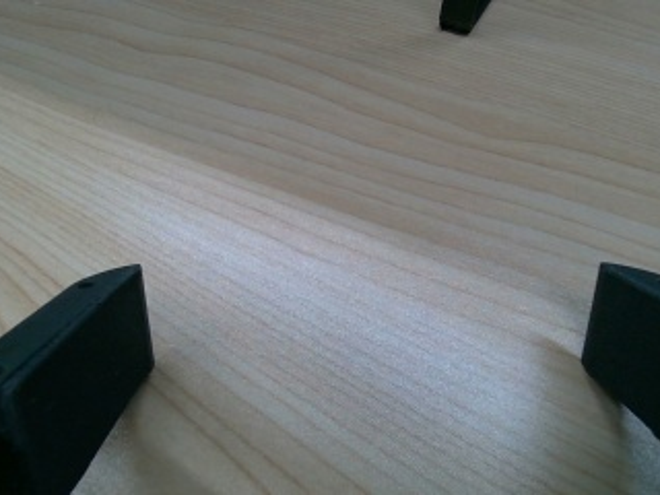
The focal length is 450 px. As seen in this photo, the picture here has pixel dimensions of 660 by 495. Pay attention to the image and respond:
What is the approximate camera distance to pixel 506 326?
0.124 meters

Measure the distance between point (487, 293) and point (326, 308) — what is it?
4.7cm

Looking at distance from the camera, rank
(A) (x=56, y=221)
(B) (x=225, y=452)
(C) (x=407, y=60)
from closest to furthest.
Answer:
(B) (x=225, y=452) < (A) (x=56, y=221) < (C) (x=407, y=60)

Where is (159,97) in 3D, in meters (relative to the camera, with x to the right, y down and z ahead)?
(-0.071, -0.062, 0.185)

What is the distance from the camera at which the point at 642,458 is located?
104 mm

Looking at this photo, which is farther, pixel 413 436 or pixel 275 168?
pixel 275 168

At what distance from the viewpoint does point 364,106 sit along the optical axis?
0.603 feet

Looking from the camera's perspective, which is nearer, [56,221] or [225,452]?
[225,452]

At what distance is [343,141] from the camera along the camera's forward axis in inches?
6.71

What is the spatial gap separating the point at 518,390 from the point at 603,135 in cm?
11.8

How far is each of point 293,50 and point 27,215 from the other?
133mm

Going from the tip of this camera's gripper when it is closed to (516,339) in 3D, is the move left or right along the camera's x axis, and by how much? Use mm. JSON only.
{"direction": "right", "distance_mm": 43}

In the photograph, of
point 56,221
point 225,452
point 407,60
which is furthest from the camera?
point 407,60

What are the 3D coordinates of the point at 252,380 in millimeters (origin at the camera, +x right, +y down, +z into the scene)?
(-20, 34, 113)

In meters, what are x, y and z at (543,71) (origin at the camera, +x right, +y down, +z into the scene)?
(0.096, -0.080, 0.203)

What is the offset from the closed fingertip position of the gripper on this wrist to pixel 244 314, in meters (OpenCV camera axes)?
(-0.031, 0.012, 0.012)

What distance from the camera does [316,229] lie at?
0.471 feet

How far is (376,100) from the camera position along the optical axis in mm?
187

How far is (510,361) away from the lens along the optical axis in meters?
0.118

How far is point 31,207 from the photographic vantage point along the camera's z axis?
0.482ft

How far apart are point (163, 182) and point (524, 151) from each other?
13.3 centimetres

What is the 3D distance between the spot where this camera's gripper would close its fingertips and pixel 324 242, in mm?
30

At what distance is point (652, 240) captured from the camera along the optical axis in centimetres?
14.4

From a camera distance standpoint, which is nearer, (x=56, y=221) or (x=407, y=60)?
(x=56, y=221)

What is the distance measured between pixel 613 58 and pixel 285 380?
0.213 m

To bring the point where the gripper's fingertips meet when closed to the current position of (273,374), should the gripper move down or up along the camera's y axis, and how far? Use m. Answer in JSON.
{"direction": "down", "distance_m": 0.026}

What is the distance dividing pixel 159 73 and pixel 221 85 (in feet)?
0.099
